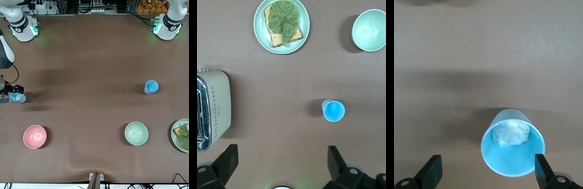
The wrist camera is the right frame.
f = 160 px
Report the distance the white wad seen at [511, 132] lies ahead of the fingertips along the gripper's heading. Use centimetres.

The white wad seen at [511, 132]: 7.9 cm.

State the lateral offset of the white wad seen at [511, 132] with respect to the gripper tips. Use centimetres.

Estimate: 3.0 cm to the right.

